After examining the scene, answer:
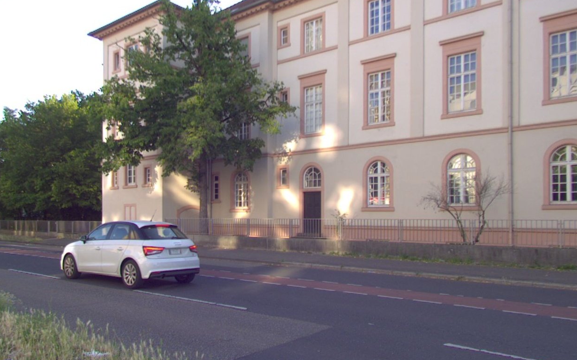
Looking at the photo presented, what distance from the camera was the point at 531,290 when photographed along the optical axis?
36.2 feet

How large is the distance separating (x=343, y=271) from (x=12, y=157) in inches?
1176

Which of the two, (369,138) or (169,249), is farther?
(369,138)

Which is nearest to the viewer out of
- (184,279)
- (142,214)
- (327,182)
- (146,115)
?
(184,279)

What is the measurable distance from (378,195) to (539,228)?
30.4 ft

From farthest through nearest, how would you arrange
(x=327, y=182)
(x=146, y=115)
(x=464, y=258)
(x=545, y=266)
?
(x=327, y=182) > (x=146, y=115) > (x=464, y=258) > (x=545, y=266)

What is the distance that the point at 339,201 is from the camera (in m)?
23.2

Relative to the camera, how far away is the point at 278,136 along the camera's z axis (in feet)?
84.0

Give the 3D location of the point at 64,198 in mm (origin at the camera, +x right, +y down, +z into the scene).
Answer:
(-16179, 1219, 31855)

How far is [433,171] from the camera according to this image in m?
20.8

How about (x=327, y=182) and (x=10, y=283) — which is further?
(x=327, y=182)

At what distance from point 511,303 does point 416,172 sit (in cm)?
1242

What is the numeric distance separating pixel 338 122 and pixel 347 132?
0.69m

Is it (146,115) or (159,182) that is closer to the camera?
(146,115)

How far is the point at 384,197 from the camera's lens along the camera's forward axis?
72.3ft

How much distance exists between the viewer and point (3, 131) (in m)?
35.2

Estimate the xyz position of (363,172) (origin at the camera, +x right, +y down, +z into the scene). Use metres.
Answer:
(3.42, -0.32, 22.58)

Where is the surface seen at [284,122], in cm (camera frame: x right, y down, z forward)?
(-29, -300, 2542)

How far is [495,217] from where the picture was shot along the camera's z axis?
19364 mm

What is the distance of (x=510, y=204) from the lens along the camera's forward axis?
19063 mm

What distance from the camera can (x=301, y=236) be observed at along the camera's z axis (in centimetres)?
2380

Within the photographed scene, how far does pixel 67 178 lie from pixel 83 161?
5.73ft

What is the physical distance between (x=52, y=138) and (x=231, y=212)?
54.8 feet
